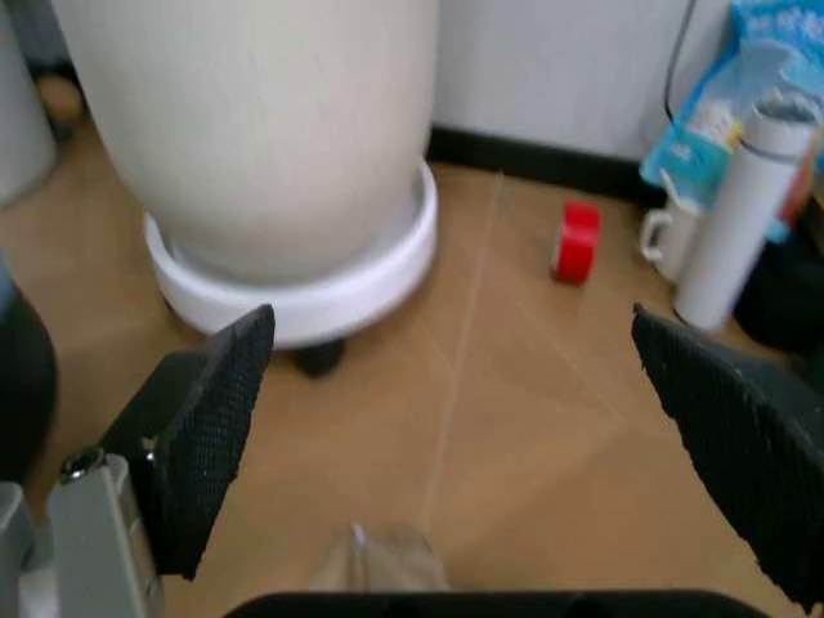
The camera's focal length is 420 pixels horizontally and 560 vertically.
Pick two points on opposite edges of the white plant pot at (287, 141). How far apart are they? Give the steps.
Real size ≈ 32.5 cm
Opposite edges: (103, 141), (426, 141)
Size in pixels = 426 − 103 = 323 px
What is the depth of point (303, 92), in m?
0.349
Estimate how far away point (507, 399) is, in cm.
54.1
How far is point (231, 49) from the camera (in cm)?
32.9
